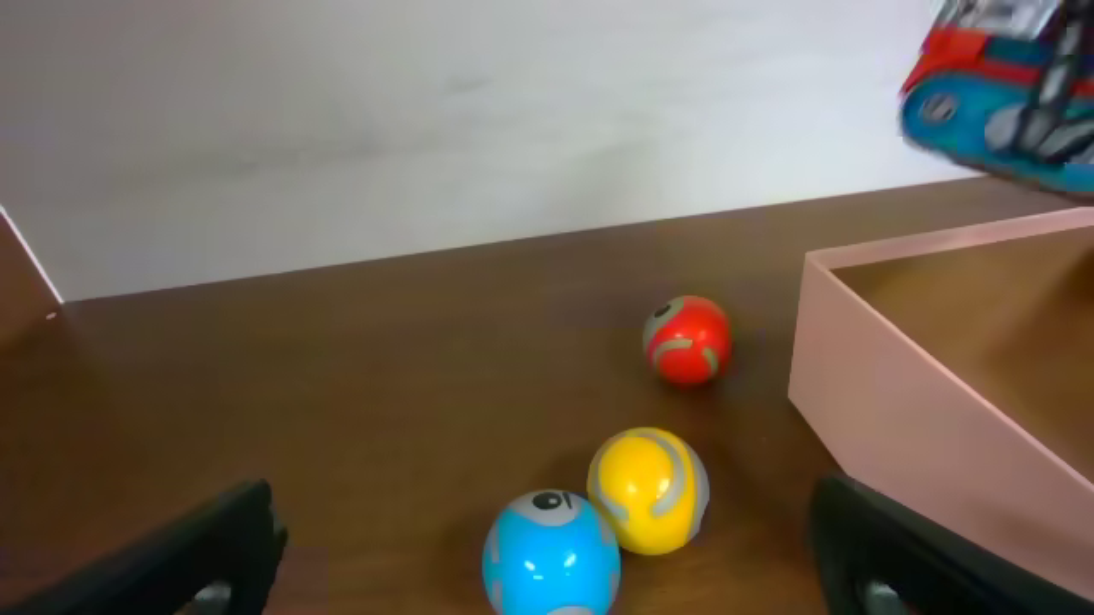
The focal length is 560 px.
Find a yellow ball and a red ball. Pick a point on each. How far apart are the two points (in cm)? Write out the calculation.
Yellow ball: at (646, 472), depth ≈ 25.0 cm
Red ball: at (686, 335), depth ≈ 34.9 cm
Gap across the image ≈ 7.1 cm
Depth gap = 34.9 − 25.0 = 9.9 cm
Distance = √(gap across the image² + depth gap²) = √(7.1² + 9.9²) = 12.2 cm
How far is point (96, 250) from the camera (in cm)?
60.9
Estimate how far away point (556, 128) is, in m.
0.570
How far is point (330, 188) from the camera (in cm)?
58.6
